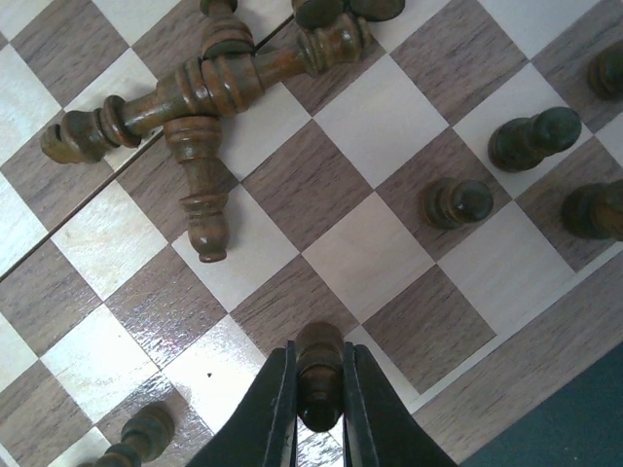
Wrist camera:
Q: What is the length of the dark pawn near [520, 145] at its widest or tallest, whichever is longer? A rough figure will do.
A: ~1 in
